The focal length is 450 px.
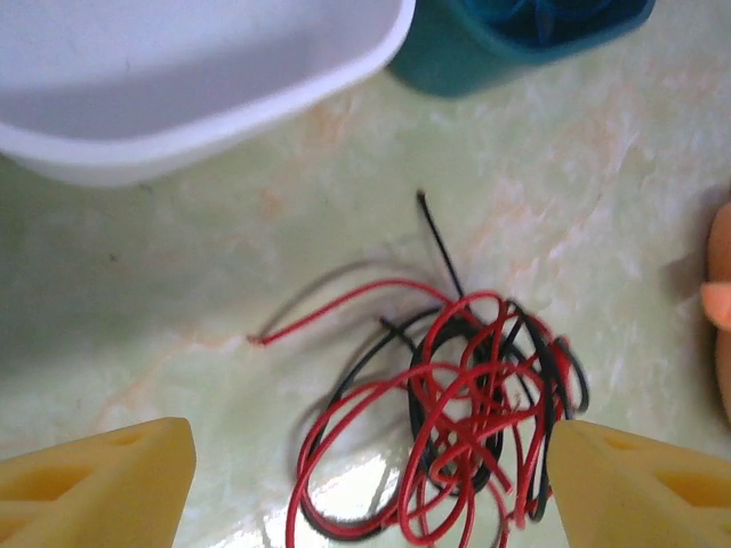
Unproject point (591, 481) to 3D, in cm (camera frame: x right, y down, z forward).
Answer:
(4.0, 3.6, 7.8)

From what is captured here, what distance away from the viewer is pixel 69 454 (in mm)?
73

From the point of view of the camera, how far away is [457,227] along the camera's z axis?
0.241m

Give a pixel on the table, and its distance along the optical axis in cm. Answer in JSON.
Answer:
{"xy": [629, 228], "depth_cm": 31.0}

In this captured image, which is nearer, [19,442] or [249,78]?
[19,442]

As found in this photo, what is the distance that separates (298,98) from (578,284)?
0.717 ft

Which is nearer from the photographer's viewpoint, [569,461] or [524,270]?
[569,461]

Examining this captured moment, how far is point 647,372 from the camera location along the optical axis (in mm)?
300

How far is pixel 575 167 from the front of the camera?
29.1cm

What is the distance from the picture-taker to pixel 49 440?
0.496ft

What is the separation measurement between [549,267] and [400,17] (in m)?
0.173

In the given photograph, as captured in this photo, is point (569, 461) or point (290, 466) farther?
point (290, 466)

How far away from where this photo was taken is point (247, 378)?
183mm

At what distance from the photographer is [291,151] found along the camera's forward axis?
20.3cm

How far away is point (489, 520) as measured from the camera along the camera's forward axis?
22.9cm

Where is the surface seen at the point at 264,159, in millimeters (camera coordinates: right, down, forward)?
(-45, -50, 197)

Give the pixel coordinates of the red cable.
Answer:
(457, 389)

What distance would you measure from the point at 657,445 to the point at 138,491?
0.088 m

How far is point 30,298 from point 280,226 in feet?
0.310
